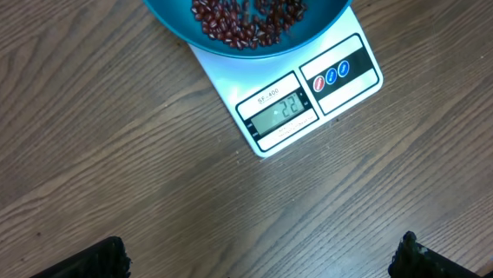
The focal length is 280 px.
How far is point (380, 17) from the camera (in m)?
0.298
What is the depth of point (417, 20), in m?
0.300
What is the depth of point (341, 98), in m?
0.289
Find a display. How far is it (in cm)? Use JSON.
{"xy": [288, 108], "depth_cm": 28.4}
